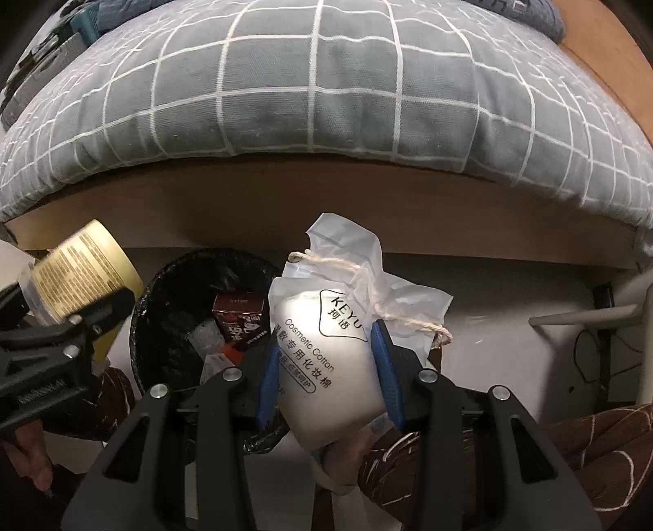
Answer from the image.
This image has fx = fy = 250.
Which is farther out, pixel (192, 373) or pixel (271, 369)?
Pixel (192, 373).
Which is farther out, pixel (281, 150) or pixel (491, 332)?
Pixel (491, 332).
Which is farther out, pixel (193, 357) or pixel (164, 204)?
Pixel (193, 357).
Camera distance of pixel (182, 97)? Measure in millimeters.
Roughly 99 mm.
